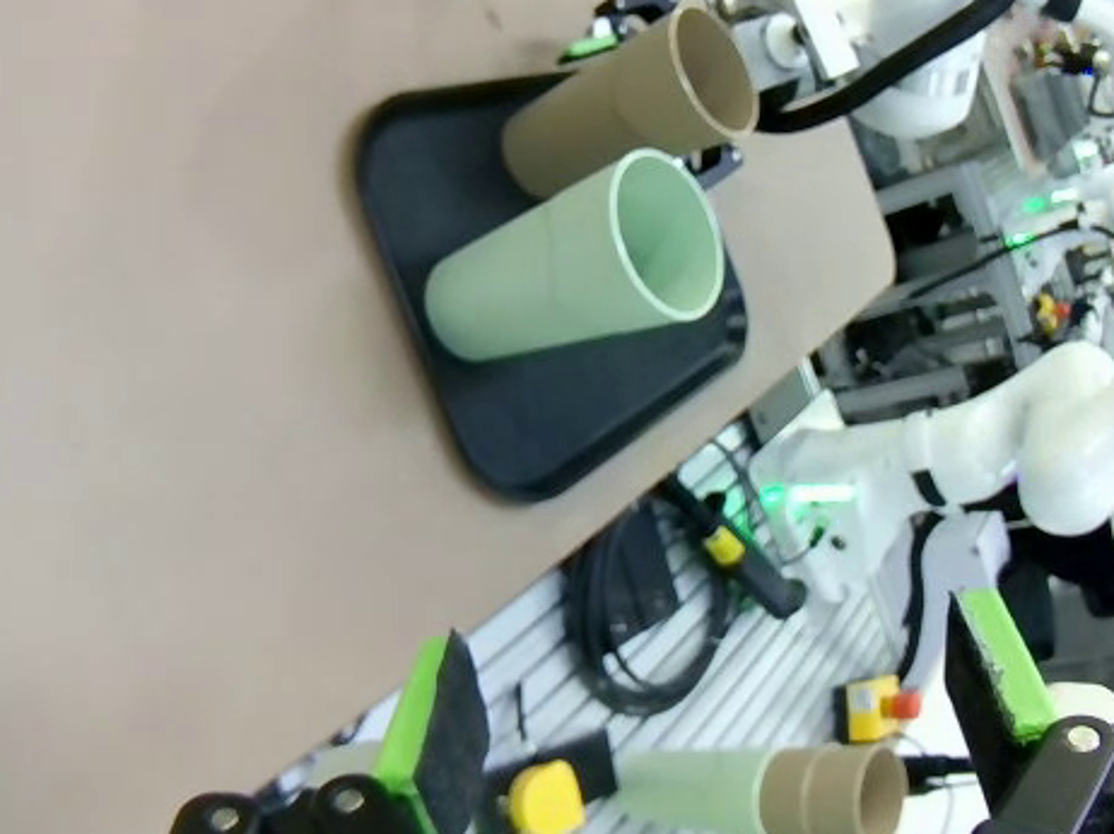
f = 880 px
What's the actual width across the cup at (575, 271)?

about 2.9 inches

So how far away from us is the tray in this picture?

about 21.6 inches

Tell me the distance from the viewpoint to the cup at (575, 271).

about 16.2 inches

dist the tray at (536, 420) to the cup at (575, 271)?

about 6.6 inches

